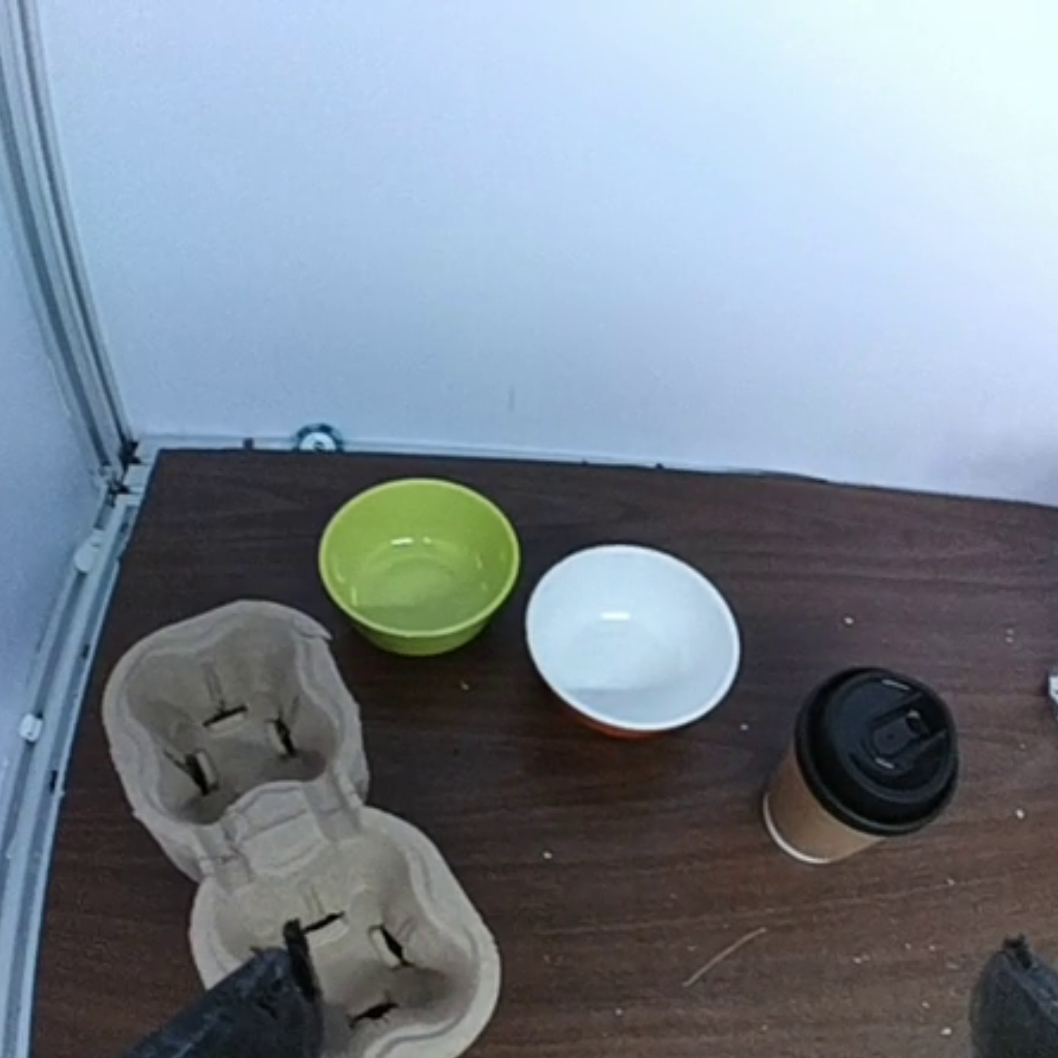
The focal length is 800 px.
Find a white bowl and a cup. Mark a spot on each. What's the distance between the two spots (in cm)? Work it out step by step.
White bowl: at (633, 643), depth ≈ 46.9 cm
Cup: at (866, 773), depth ≈ 35.3 cm
Gap across the image ≈ 12.1 cm
Depth gap = 46.9 − 35.3 = 11.6 cm
Straight-line distance = √(gap across the image² + depth gap²) = √(12.1² + 11.6²) = 16.8 cm
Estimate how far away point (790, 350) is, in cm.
54.2
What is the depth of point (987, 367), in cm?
56.3
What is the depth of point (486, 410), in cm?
56.1
